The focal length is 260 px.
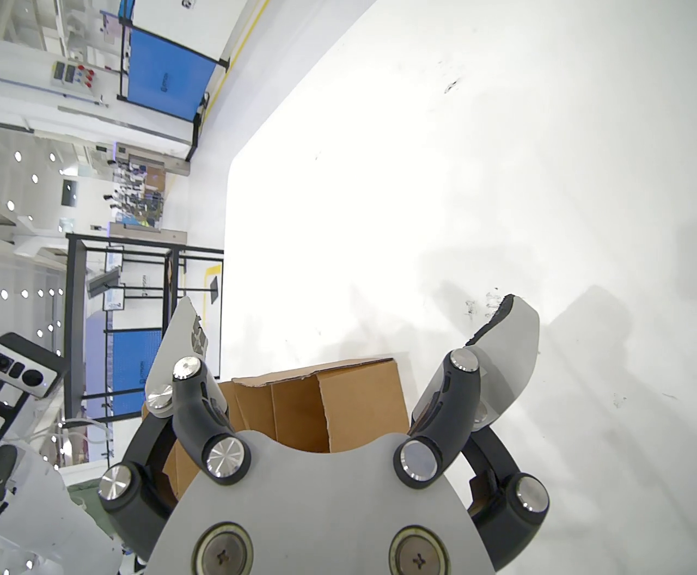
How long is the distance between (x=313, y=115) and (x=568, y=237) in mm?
330

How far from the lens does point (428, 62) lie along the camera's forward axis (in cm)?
20.4

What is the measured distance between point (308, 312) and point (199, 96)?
14.138 ft

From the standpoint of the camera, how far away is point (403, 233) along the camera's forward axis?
0.224 meters

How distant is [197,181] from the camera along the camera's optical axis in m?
3.728

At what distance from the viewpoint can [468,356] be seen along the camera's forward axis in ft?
0.249

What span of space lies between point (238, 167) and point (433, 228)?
20.50 inches

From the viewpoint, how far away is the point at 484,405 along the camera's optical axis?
0.238ft

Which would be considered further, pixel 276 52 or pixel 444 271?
pixel 276 52

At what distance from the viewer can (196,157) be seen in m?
3.967

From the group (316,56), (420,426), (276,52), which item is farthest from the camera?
(276,52)

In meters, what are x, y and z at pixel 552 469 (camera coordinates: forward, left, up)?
(0.131, -0.125, -0.104)

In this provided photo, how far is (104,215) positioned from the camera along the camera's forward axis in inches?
163.52

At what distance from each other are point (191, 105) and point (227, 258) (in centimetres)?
415.0

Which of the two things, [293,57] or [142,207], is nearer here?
[293,57]

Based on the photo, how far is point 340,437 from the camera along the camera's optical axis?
169 mm

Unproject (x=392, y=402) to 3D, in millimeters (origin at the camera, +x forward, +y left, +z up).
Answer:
(206, -50, -97)

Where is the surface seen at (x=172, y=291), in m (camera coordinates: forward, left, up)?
(1.126, 0.663, -0.044)

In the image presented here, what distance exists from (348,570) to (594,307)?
0.519ft

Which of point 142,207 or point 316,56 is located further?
point 142,207

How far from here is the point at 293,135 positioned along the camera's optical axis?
39.1cm

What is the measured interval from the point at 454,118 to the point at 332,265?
0.594 ft

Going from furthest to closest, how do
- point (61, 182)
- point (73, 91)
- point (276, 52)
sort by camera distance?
point (61, 182) > point (73, 91) > point (276, 52)
